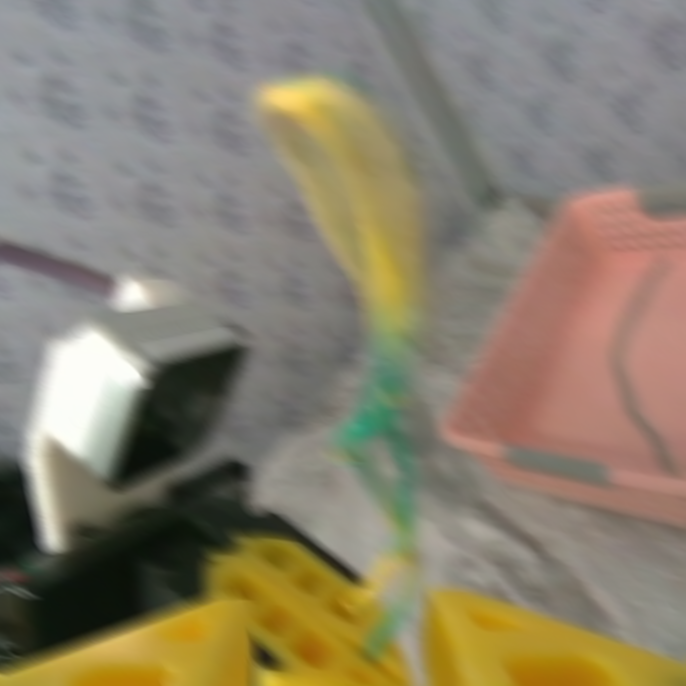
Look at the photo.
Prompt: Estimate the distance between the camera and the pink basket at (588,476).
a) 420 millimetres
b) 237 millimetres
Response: a)

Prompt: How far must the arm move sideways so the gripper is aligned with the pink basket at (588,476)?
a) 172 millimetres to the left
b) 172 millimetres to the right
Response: b)

